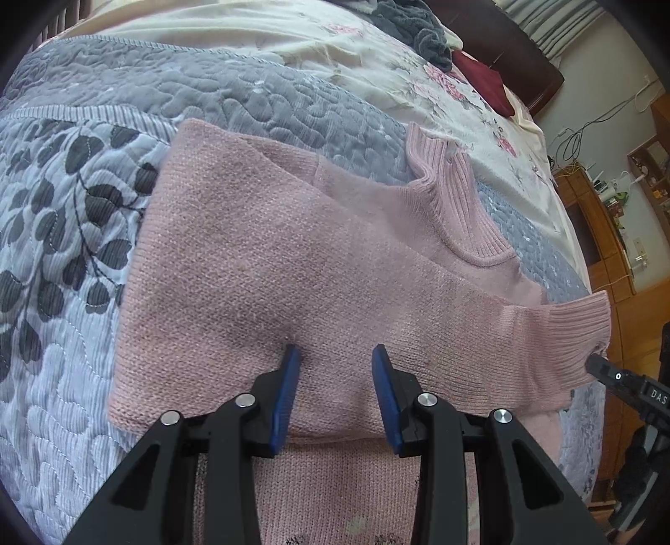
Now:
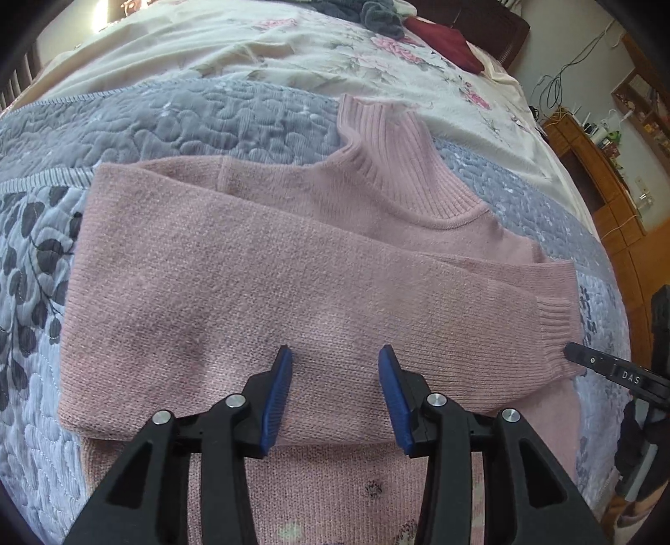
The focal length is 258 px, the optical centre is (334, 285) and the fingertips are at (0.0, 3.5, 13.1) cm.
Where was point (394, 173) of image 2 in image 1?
[448, 209]
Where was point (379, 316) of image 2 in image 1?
[435, 329]
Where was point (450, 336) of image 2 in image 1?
[478, 350]
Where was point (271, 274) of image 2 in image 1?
[363, 281]
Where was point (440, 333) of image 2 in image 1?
[472, 347]
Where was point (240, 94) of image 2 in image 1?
[326, 95]
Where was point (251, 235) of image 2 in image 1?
[349, 241]
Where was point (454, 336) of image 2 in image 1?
[480, 351]
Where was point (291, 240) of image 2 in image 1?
[379, 252]
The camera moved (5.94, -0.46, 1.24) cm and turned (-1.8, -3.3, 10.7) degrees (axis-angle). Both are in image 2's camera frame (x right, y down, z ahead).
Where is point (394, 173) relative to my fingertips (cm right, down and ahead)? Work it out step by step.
Same point in image 1: (448, 209)
Lens distortion: too large to triangulate
Depth by eye ≈ 22.2 cm
Right of the camera ≈ 5.6 cm
Down from the camera ≈ -10.5 cm
Offset = (right, down, depth) - fingertips = (5.6, -10.5, 22.2) - (0.0, 3.5, 13.1) = (5.6, -14.0, 9.1) cm
Between the fingers? no
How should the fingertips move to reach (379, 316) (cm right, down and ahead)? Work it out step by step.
Same point in image 1: (435, 329)
Lens distortion: too large to triangulate
Depth by eye ≈ 15.6 cm
Right of the camera = (x - centre x) · depth / focal length = (379 - 334) · 15.6 / 258 = 2.7 cm
Down from the camera = (y - centre y) · depth / focal length = (316 - 285) · 15.6 / 258 = 1.9 cm
Offset = (right, down, depth) - fingertips = (2.7, 1.9, 15.6) - (0.0, 3.5, 13.1) = (2.7, -1.6, 2.5) cm
Between the fingers? no
